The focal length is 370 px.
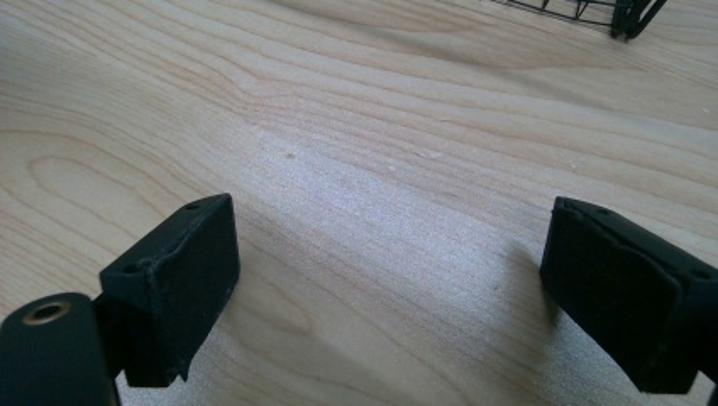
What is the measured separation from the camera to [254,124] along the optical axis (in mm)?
123

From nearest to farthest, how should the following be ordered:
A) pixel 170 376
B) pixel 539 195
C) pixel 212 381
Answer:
1. pixel 170 376
2. pixel 212 381
3. pixel 539 195

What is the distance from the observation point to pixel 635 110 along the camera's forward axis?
12.5 centimetres

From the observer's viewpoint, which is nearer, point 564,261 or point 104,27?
point 564,261

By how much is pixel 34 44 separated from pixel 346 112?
4.90 inches

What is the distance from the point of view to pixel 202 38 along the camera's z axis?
0.142 m

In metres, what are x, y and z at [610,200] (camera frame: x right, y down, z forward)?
(0.076, -0.001, 0.110)

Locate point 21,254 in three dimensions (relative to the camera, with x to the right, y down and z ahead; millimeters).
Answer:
(-95, 15, 103)

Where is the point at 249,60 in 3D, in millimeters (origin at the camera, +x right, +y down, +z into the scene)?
(-40, -53, 136)

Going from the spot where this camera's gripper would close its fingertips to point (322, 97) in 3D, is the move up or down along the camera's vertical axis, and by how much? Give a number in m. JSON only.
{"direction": "up", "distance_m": 0.043}

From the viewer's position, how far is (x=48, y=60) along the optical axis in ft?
0.448

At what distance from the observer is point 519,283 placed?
0.099 meters

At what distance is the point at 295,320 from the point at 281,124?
0.209ft

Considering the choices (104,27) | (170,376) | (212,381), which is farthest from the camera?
(104,27)

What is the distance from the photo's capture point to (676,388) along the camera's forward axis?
60mm

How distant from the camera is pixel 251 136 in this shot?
121 millimetres

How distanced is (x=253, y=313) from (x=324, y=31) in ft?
0.353

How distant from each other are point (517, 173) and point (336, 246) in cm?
6.1

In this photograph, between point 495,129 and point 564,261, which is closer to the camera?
point 564,261

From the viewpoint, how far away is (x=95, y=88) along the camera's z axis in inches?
5.14

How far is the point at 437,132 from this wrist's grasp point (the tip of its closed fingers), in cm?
3.5

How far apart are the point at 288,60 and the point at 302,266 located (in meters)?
0.079

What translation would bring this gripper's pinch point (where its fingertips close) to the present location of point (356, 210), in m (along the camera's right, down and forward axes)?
(-0.009, -0.004, -0.003)

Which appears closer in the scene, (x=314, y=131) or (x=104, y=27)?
(x=314, y=131)

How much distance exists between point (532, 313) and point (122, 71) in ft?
0.517

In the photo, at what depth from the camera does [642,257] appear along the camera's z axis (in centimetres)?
6.2

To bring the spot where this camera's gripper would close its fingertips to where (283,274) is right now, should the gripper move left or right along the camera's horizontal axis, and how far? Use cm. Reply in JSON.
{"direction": "left", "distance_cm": 2.9}
